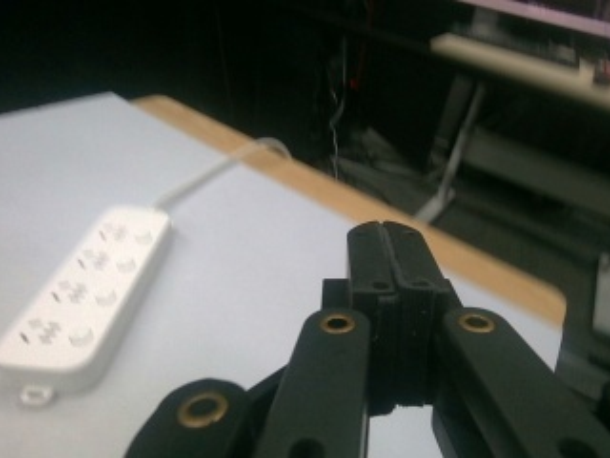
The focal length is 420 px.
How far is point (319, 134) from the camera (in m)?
2.118
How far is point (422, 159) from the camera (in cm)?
219.4
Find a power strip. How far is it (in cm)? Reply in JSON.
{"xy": [54, 350], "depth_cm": 30.7}
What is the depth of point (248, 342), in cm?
38.3
